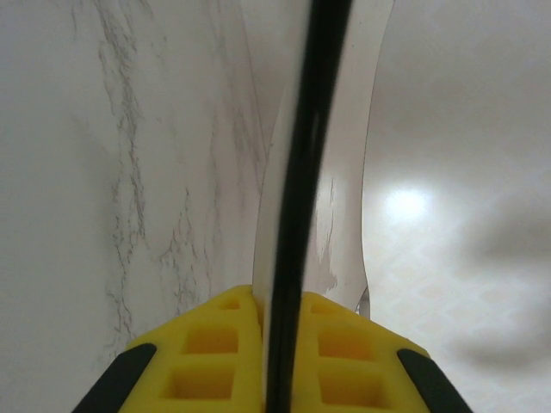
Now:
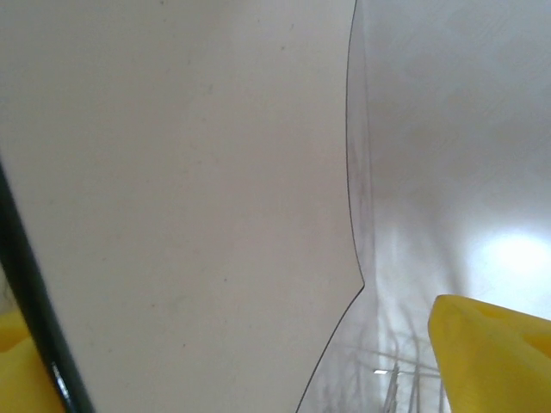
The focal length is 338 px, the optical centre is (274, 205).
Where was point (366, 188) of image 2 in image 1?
[259, 154]
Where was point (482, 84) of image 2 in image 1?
[345, 54]
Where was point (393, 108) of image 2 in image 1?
[275, 78]
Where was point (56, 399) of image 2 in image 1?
on the gripper
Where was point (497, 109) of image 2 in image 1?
[359, 76]
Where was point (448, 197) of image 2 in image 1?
[330, 155]
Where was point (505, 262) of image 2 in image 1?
[379, 206]
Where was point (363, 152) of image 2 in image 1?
[253, 121]
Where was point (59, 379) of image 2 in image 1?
on the gripper
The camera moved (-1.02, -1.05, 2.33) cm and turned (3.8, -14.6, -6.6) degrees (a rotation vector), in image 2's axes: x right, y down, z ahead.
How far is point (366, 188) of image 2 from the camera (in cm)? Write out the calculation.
Same point in image 1: (259, 154)
Lens distortion: small
Without the rotation = (259, 154) rotated by (-3.8, 14.6, 6.6) degrees = (351, 180)
Parallax in x = 351 - 366 = -15 px
Pixels from centre = 351 - 274 = 77 px
Depth = (focal length * move right - pixels from centre * move ahead) / parallax = (338 * (-1.02) - 77 * 2.33) / (-15) = (-344.76 - 179.41) / (-15) = -524.17 / (-15) = 34.9 cm
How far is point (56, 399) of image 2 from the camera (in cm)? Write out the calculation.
Same point in image 1: it moves with the camera, so can't triangulate
Estimated depth ≈ 6.9 cm
